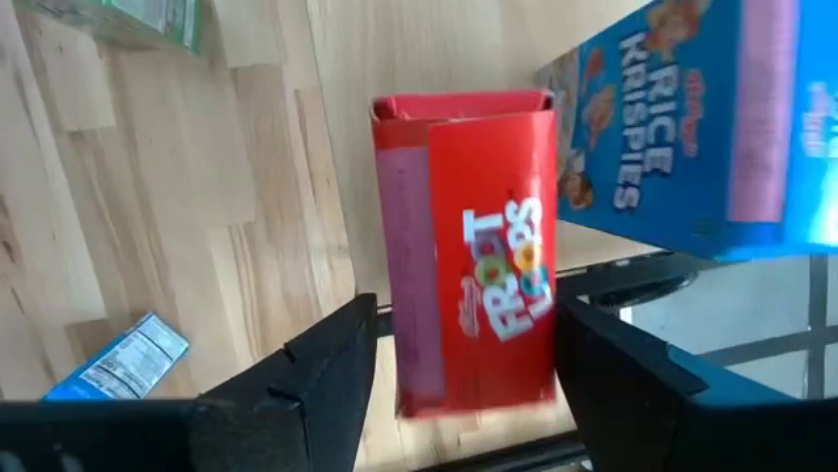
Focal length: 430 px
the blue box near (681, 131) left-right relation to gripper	Right.
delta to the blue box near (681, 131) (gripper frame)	6.0 cm to the right, 4.2 cm up, 2.3 cm forward.
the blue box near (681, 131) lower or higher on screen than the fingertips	Higher.
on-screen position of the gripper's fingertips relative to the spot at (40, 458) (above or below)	Above.
